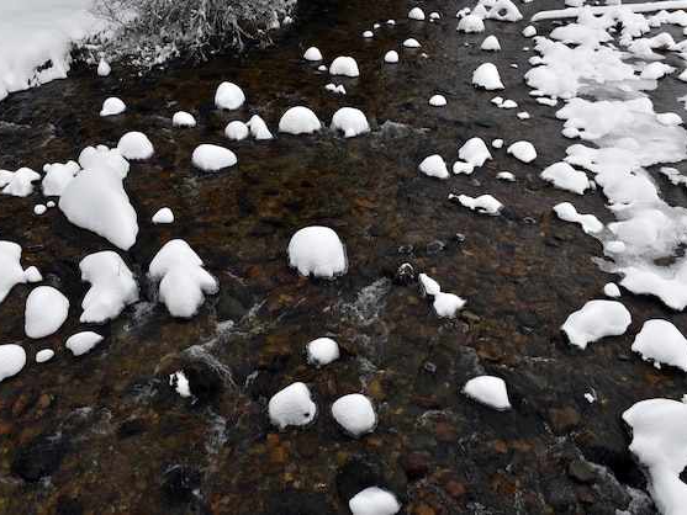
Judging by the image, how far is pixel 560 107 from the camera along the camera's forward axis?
25.2ft

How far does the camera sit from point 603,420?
3686 millimetres

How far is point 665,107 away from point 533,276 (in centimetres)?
480

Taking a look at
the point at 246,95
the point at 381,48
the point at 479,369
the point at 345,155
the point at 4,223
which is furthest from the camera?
the point at 381,48

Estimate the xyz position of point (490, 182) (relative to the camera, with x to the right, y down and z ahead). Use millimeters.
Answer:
(1686, -859, 6033)

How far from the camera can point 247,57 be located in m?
9.05

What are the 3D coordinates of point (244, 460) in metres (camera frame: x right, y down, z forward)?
(-0.65, 1.33, 3.39)

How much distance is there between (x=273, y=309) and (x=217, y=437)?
4.15 ft

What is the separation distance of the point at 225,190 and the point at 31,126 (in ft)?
10.8

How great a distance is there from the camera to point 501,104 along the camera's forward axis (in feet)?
25.2

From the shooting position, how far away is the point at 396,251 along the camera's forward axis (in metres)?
5.08

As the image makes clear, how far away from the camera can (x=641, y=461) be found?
3430 millimetres

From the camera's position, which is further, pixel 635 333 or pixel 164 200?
pixel 164 200

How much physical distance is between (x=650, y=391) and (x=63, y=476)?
410 cm

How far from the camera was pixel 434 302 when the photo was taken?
452 centimetres

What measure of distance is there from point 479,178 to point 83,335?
4.45 m

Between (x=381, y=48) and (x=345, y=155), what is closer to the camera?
(x=345, y=155)

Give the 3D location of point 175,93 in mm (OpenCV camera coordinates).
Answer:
(-2564, -2516, 7881)

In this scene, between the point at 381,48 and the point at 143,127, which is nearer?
the point at 143,127

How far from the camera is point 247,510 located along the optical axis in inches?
124

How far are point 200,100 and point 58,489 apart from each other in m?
5.89

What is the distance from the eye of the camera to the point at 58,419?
357 centimetres

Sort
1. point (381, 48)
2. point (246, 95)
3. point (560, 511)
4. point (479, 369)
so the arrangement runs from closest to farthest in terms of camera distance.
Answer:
point (560, 511) < point (479, 369) < point (246, 95) < point (381, 48)
